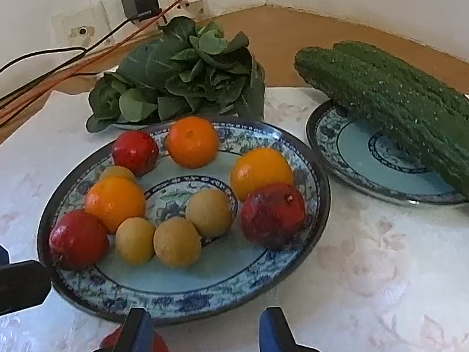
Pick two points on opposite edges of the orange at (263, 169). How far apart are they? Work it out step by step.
Actual size: about 3.3 cm
Endpoints: (229, 181), (287, 161)
Size in pixels = sqrt((287 - 229)^2 + (181 - 161)^2) = 61 px
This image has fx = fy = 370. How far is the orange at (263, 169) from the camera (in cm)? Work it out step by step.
Distance = focal length * actual size / size in pixels = 370 * 3.3 / 61 = 20.0 cm
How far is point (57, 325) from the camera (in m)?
0.18
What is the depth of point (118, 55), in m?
0.52
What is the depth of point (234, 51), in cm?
25.8
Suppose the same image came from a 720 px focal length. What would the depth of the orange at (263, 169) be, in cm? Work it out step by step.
Distance = focal length * actual size / size in pixels = 720 * 3.3 / 61 = 39.0 cm
